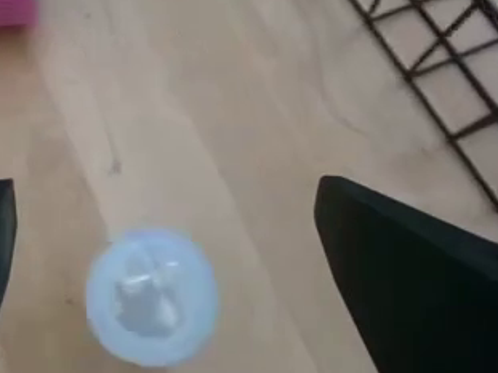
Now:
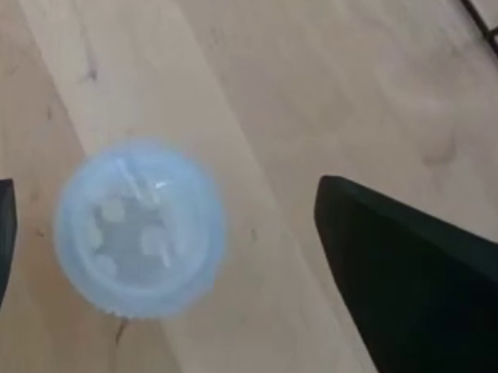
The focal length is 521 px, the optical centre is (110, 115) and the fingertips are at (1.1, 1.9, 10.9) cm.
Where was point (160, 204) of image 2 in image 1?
[171, 280]
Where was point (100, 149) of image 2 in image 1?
[121, 232]
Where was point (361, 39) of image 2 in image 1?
[341, 140]
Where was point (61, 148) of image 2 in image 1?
[89, 231]
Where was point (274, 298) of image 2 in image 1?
[267, 365]
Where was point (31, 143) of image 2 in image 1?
[62, 226]
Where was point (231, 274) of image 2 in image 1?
[230, 343]
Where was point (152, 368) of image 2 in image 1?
out of view
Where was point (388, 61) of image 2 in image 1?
[365, 159]
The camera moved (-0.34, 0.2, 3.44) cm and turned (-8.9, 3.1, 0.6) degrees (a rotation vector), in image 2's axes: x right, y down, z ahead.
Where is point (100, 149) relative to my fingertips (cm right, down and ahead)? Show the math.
In image 1: (121, 232)
Lens distortion: small
Corrected for the turn = (121, 232) rotated by (8.9, -3.1, -0.6) degrees = (94, 149)
Shift in x = 94 - 100 = -6 px, too small to triangulate
Depth ≈ 15.0 cm
Right of the camera = (x - centre x) * depth / focal length = (100 - 110) * 15.0 / 521 = -0.3 cm
Down from the camera = (y - centre y) * depth / focal length = (149 - 115) * 15.0 / 521 = 1.0 cm
From the fingertips = (right, down, depth) - fingertips = (-0.3, 1.0, 15.0) - (1.1, 1.9, 10.9) = (-1.4, -0.9, 4.1) cm
Is that point where the fingertips would close? no
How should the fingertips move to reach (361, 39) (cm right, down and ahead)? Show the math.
In image 1: (341, 140)
Lens distortion: small
Corrected for the turn = (341, 140) rotated by (8.9, -3.1, -0.6) degrees = (309, 57)
Shift in x = 309 - 361 = -52 px
Pixels from centre = 309 - 110 = 199 px
Depth = (focal length * move right - pixels from centre * move ahead) / shift = (521 * (-0.34) - 199 * 3.44) / (-52) = (-177.14 - 684.56) / (-52) = -861.7 / (-52) = 16.6 cm
Right of the camera = (x - centre x) * depth / focal length = (361 - 110) * 16.6 / 521 = 8.0 cm
Down from the camera = (y - centre y) * depth / focal length = (39 - 115) * 16.6 / 521 = -2.4 cm
From the fingertips = (right, down, depth) - fingertips = (8.0, -2.4, 16.6) - (1.1, 1.9, 10.9) = (6.9, -4.3, 5.7) cm
Is that point where the fingertips would close? no
